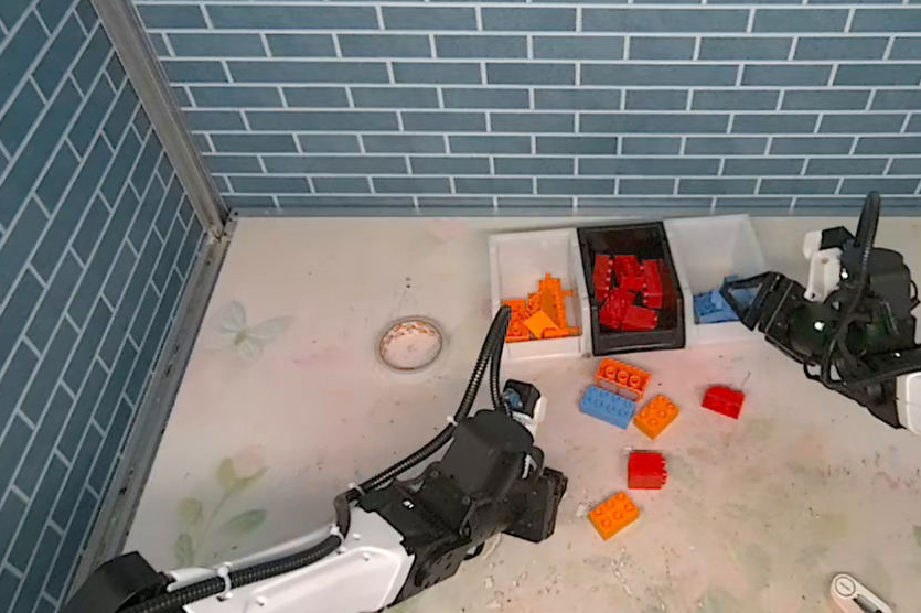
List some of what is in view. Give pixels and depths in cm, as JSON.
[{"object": "red curved lego", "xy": [715, 398], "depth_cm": 101.4}, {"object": "white pink small device", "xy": [857, 604], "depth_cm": 84.9}]
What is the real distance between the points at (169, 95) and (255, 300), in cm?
29.6
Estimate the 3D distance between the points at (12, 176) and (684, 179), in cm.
84.2
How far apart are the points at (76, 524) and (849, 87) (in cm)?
109.9
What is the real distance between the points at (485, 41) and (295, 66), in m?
0.26
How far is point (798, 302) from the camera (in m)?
0.86
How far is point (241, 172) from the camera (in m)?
1.21
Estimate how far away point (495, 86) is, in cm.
109.6
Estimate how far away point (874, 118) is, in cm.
113.7
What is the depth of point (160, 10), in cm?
100.6
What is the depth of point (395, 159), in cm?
119.7
